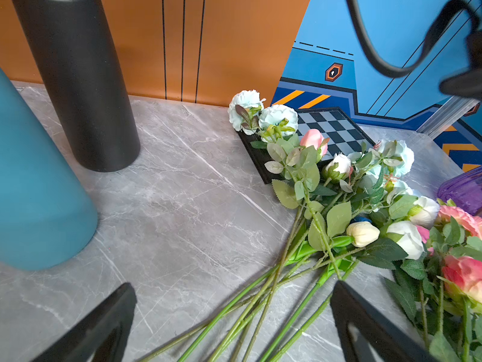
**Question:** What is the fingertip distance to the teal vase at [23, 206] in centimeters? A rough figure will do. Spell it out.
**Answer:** Nineteen centimetres

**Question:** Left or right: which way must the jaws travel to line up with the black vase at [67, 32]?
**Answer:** Left

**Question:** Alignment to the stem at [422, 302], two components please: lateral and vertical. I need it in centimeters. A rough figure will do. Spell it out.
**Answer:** Right: twenty-eight centimetres, down: twenty centimetres

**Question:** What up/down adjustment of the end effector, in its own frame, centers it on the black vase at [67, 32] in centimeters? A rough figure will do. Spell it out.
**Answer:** Up: twelve centimetres

